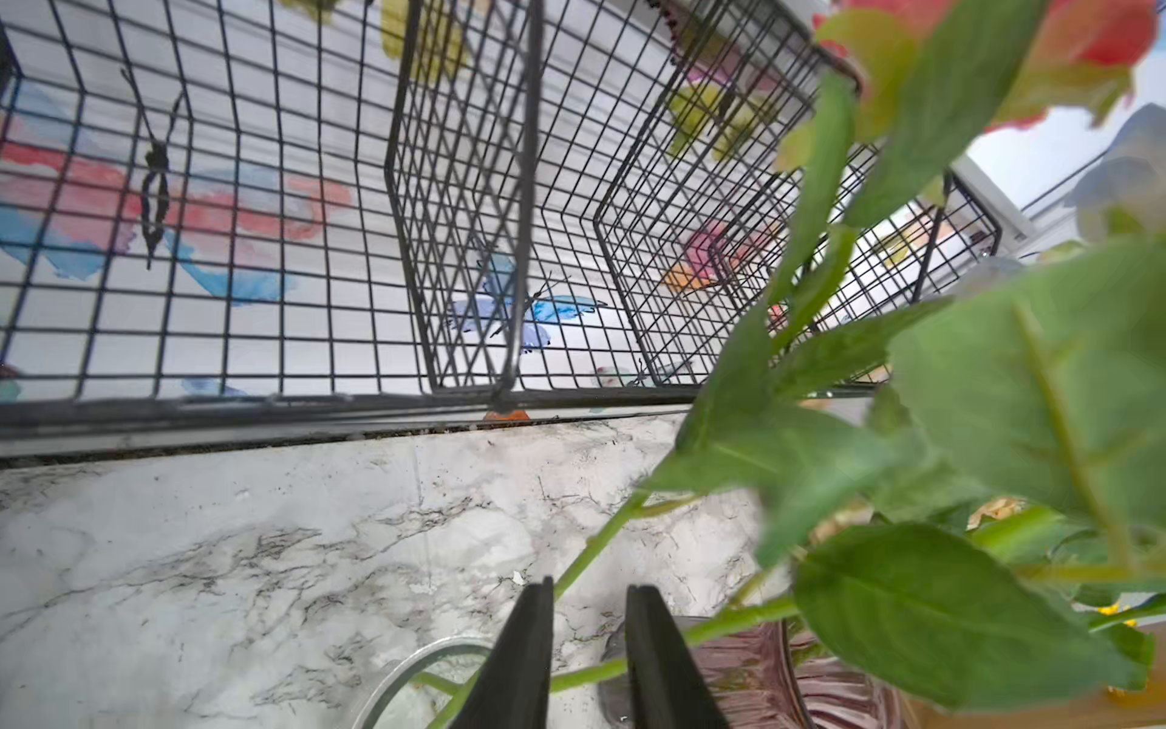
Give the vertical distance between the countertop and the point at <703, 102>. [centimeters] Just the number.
33.6
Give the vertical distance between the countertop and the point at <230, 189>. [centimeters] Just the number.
20.7
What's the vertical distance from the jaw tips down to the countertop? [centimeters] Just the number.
29.7
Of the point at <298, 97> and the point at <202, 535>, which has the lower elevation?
point at <202, 535>
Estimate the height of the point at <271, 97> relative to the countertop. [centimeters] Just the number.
25.5
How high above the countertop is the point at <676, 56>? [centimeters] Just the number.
34.6
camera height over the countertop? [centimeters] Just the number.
39.0
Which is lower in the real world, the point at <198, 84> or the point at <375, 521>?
point at <375, 521>
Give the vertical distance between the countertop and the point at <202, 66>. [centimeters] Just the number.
26.0
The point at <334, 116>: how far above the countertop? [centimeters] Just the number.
25.6
